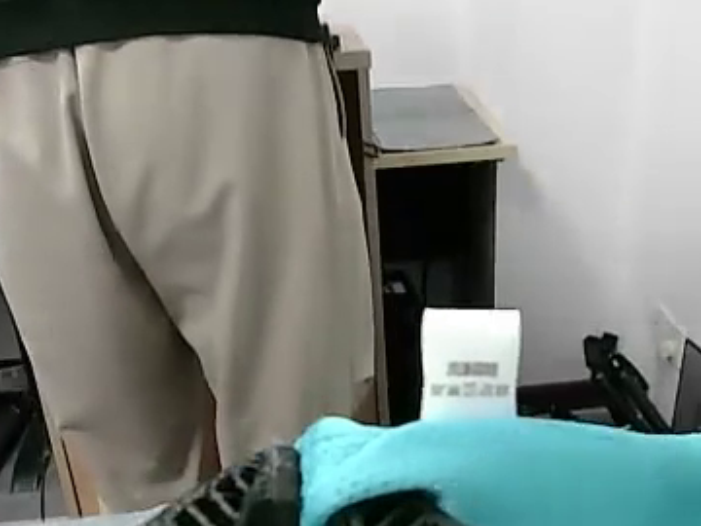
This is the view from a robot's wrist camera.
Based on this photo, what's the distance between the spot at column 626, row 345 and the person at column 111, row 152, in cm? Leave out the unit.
109.1
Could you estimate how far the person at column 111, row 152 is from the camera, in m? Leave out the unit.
0.697
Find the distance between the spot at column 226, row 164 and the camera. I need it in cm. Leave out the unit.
70.6
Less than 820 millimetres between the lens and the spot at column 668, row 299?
No.
